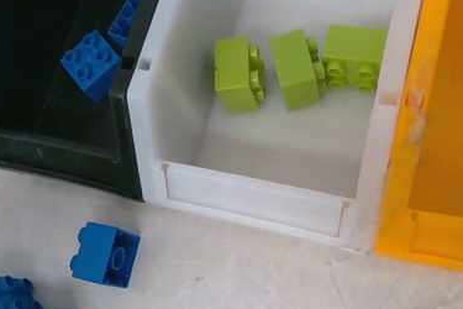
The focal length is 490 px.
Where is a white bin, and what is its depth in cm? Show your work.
Position in the image: (243, 194)
Edges: (153, 20), (406, 72)
Apparent size = √((406 - 153)² + (72 - 20)²) = 258 px
Physical size ≈ 12.0 cm
Distance = focal length · physical size / apparent size = 490 · 12.0 / 258 = 22.8 cm
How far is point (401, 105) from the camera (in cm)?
19.1
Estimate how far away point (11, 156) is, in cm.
29.2
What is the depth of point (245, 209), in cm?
24.2
